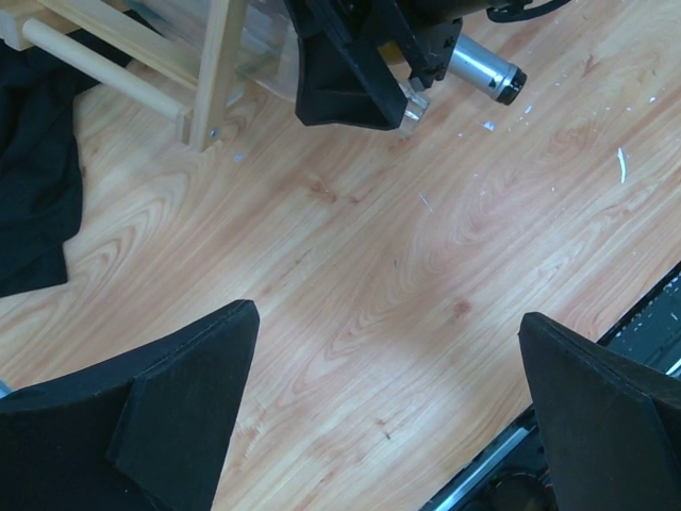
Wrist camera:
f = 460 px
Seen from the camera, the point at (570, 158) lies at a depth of 0.42 metres.
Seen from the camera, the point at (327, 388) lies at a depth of 0.43 metres.
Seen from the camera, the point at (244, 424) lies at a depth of 0.43 metres.
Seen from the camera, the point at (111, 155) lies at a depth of 0.43 metres.
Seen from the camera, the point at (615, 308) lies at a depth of 0.42 metres.
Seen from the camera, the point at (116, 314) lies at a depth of 0.43 metres.
